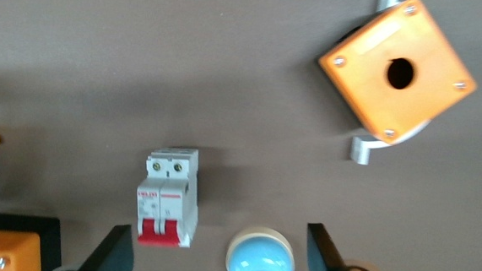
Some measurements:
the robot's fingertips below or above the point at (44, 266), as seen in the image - Above.
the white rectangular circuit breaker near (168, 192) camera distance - 10 inches.
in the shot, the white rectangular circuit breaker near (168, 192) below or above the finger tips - Above.
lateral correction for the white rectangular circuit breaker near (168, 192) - Left.
